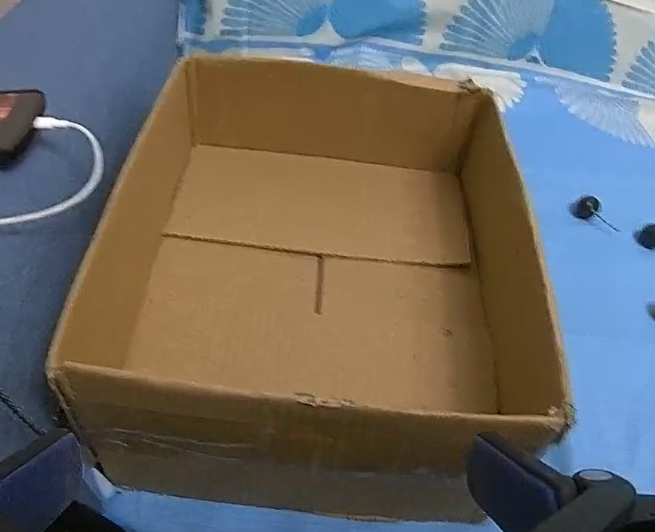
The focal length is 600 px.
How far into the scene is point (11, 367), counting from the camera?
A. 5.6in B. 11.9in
B
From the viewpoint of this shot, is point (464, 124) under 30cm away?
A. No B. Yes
A
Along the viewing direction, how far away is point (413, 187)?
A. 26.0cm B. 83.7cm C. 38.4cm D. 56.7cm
D
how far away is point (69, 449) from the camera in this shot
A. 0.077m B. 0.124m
B
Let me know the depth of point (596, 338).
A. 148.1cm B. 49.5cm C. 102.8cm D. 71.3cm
B
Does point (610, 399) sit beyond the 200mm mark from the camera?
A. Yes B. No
A
